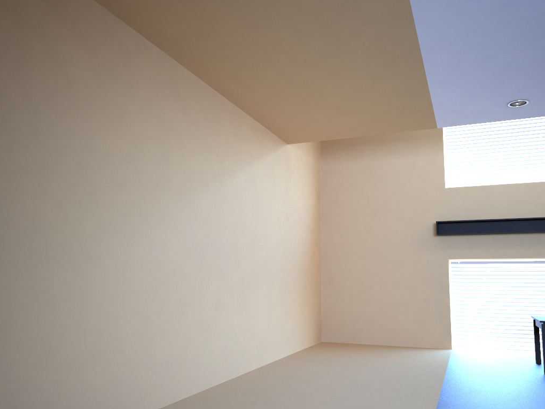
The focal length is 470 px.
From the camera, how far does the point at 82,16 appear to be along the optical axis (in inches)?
131

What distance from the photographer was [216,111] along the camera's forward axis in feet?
16.5

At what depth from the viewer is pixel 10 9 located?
2.79 meters

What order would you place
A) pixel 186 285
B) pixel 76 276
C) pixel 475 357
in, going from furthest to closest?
pixel 475 357 > pixel 186 285 > pixel 76 276

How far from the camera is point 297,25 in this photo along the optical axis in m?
3.74

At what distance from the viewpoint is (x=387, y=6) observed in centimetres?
348

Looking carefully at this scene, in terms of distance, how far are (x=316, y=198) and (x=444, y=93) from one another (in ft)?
11.5

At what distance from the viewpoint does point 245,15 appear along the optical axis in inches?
142

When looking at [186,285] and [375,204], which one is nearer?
[186,285]

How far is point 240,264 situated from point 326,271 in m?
3.17

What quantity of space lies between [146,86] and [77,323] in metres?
1.95

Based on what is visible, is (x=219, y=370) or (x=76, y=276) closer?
(x=76, y=276)

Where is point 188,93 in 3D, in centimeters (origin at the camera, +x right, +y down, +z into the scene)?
(-80, -105, 455)

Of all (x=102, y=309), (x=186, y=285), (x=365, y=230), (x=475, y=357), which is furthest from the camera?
(x=365, y=230)

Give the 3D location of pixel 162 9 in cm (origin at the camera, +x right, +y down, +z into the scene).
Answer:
(-81, -144, 353)

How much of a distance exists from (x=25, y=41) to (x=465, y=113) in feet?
15.4

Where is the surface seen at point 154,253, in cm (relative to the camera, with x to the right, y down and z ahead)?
(-97, 40, 391)

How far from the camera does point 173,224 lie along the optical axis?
4.18 m

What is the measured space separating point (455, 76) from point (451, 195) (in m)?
3.35

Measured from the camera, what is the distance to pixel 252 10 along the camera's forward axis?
3540mm

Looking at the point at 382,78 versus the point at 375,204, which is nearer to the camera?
the point at 382,78

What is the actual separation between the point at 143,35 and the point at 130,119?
0.74m

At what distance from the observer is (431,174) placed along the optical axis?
7780mm
